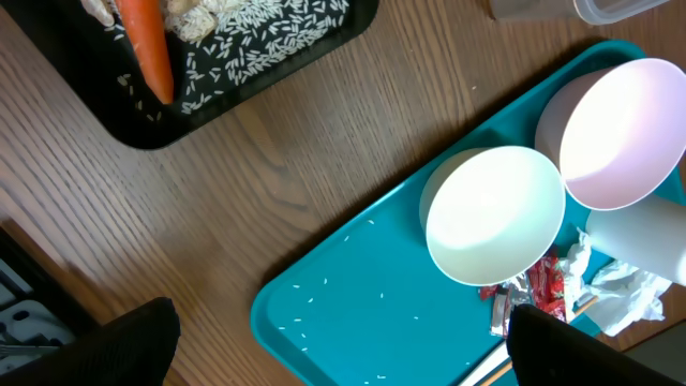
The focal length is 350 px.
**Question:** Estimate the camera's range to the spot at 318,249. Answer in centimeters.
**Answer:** 29.0 centimetres.

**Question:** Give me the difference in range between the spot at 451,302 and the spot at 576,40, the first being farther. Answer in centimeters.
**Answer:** 6.5 centimetres.

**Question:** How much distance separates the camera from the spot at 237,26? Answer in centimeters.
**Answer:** 23.4 centimetres.

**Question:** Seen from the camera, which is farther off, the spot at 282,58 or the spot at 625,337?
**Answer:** The spot at 625,337.

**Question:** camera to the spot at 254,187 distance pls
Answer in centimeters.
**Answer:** 27.8 centimetres.

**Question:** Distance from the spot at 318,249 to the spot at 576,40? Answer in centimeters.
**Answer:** 27.6 centimetres.

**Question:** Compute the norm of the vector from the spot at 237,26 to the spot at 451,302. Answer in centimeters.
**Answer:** 31.1 centimetres.

